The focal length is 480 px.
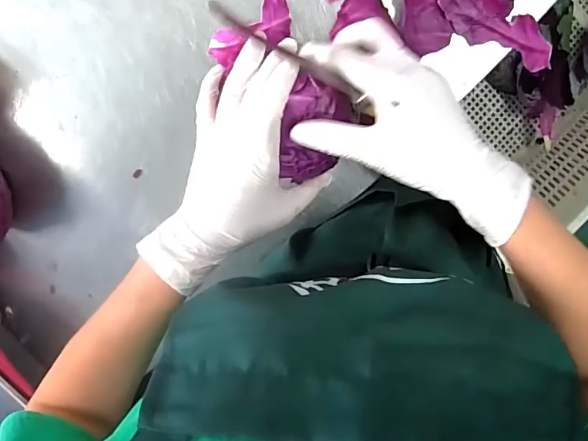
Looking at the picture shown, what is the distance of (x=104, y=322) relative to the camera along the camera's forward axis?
32.7 cm

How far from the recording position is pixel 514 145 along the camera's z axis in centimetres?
88.9

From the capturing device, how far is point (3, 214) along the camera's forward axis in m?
0.430

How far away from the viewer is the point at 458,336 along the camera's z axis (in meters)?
0.237

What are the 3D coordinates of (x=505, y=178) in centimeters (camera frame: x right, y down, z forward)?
(14.3, -2.7, 29.5)

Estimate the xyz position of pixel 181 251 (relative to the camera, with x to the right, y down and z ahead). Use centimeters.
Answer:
(-8.0, 2.2, 33.2)

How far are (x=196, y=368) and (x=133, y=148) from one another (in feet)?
0.922

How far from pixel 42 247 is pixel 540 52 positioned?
56.8 centimetres

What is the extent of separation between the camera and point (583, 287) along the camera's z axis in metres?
0.267

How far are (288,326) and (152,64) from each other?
29.6 cm

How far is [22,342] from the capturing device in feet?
1.628

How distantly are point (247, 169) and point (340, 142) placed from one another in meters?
0.064

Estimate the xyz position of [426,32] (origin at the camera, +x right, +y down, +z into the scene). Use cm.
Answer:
(12.2, -16.2, 38.4)

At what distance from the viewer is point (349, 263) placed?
1.265 ft

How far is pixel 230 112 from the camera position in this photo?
32.2 centimetres

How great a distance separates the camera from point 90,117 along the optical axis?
0.439 meters
